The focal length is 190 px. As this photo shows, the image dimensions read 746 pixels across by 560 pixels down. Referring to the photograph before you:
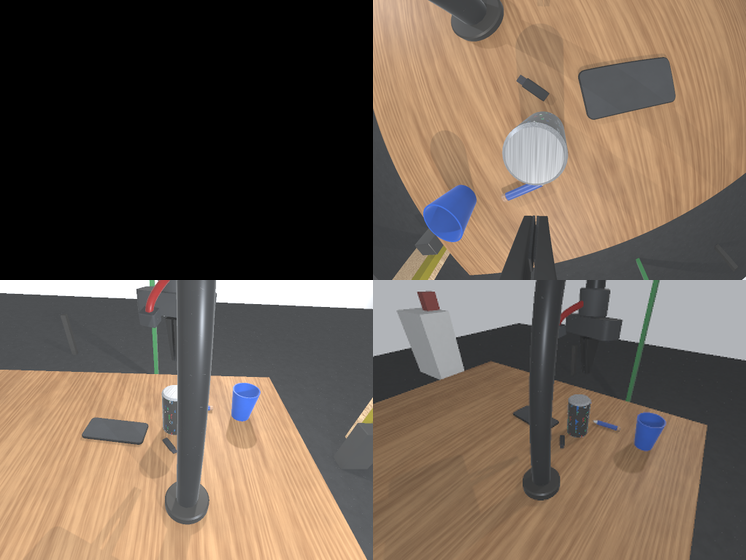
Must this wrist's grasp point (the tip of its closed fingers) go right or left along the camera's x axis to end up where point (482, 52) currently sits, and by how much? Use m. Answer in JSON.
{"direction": "left", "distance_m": 0.109}

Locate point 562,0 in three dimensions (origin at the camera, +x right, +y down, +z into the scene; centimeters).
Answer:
(0.4, -22.4, 25.1)

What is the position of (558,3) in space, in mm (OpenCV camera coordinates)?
(-2, -218, 252)

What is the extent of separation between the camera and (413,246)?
1.436 meters

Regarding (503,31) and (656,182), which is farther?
(656,182)

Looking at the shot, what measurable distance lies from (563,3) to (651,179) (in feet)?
1.122

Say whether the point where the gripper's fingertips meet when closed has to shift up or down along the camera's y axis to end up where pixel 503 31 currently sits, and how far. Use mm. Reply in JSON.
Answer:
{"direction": "up", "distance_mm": 229}

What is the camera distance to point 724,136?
305 mm

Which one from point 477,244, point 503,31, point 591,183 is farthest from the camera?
point 477,244

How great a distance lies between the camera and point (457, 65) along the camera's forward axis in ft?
0.899

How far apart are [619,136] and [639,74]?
0.353ft

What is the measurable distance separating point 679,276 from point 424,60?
2772mm

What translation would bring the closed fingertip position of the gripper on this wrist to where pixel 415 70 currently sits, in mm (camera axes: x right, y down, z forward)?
(-255, -185, 151)

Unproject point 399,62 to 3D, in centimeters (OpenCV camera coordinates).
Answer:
(-31.8, -15.4, 26.6)

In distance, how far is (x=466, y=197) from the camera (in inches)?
11.67

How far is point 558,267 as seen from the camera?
4.719 ft

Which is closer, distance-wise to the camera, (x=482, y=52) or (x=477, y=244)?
(x=482, y=52)

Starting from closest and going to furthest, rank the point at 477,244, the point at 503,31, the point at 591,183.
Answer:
the point at 503,31 < the point at 591,183 < the point at 477,244

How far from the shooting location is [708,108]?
292 mm

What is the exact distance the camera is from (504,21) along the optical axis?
25.9 centimetres

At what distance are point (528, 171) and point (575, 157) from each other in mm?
138

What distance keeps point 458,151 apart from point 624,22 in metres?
0.358

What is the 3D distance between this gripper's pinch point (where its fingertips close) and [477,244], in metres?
0.346

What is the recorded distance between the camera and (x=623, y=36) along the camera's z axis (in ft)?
0.871

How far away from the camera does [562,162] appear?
18.5 cm

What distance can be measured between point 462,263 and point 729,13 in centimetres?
88.6
